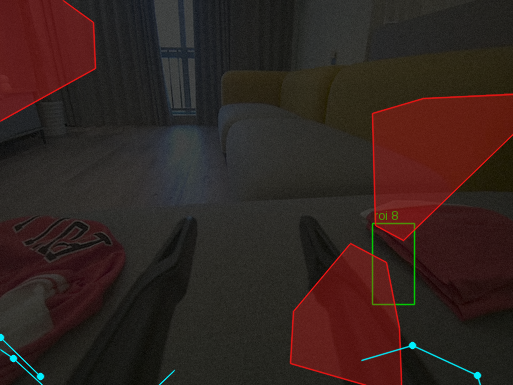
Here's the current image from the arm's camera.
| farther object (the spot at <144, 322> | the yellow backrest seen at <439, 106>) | yellow backrest seen at <439, 106> |
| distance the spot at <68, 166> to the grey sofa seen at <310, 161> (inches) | 72.7 |
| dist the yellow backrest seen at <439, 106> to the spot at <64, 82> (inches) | 156.8 |
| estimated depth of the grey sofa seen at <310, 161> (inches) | 29.1 |
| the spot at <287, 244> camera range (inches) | 12.2 |
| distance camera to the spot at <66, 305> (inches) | 7.7 |
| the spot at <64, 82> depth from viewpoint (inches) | 125.8 |
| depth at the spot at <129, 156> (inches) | 83.6 |
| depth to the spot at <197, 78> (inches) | 138.0 |
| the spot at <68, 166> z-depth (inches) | 71.3 |
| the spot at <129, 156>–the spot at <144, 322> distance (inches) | 91.6 |
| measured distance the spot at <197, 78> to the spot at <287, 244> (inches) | 144.2 |
